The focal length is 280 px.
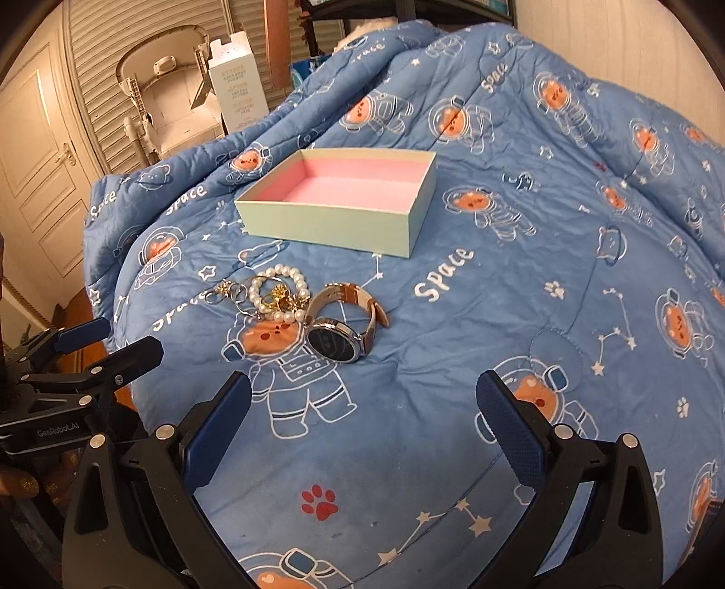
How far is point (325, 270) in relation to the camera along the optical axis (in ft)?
0.832

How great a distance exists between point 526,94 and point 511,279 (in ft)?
1.130

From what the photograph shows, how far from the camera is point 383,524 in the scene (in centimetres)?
11.0

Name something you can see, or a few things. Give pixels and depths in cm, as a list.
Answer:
- watch (337, 333): 17.6 cm

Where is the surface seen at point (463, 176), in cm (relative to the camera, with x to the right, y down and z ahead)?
(14.2, -16.1, 34.8)

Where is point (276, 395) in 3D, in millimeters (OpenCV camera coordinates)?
(-57, 69, 171)

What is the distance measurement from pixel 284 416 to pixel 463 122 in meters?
0.434

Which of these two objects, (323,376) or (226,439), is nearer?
(226,439)

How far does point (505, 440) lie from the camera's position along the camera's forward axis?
3.03 inches

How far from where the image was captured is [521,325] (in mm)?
188

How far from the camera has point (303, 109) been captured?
0.374 meters

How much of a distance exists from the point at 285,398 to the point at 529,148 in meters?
0.460

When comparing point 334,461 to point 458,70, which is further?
point 458,70

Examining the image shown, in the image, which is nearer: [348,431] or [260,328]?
[348,431]

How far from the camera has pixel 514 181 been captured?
0.331 m

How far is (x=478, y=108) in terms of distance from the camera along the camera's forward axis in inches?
12.98

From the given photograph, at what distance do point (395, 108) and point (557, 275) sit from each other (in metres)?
0.322

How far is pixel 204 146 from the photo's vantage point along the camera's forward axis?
0.366 meters
